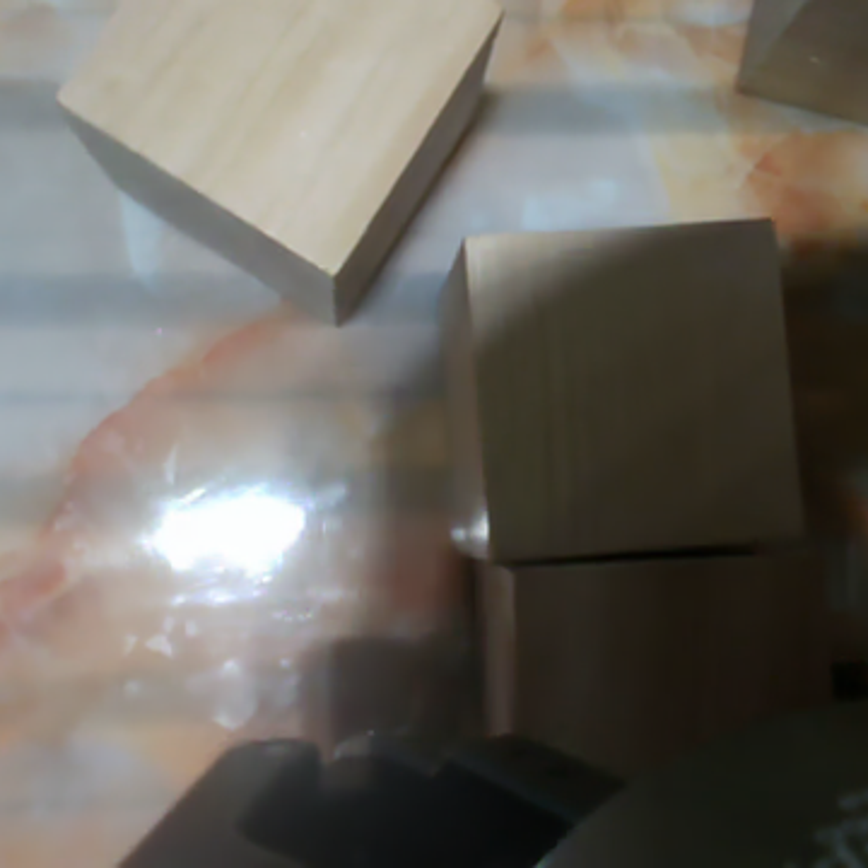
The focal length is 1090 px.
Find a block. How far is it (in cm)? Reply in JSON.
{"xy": [620, 420], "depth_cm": 20.0}
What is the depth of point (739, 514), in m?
0.201
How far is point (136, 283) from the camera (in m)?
0.251
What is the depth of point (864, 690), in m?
0.260
